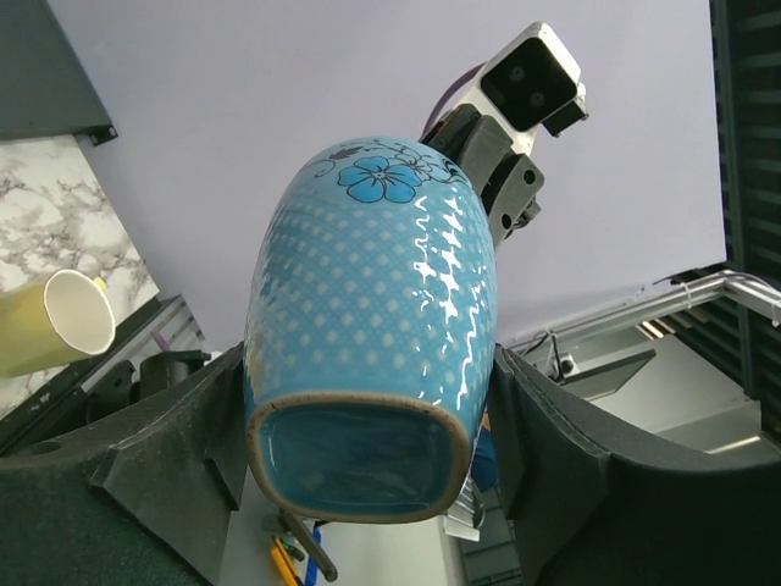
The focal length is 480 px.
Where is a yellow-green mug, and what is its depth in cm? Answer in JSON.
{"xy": [57, 322], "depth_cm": 44.5}
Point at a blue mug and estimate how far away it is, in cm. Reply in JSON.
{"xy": [370, 338], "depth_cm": 9.9}
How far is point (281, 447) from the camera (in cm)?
11.2
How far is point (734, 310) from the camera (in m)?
3.073
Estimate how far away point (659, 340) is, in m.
3.730
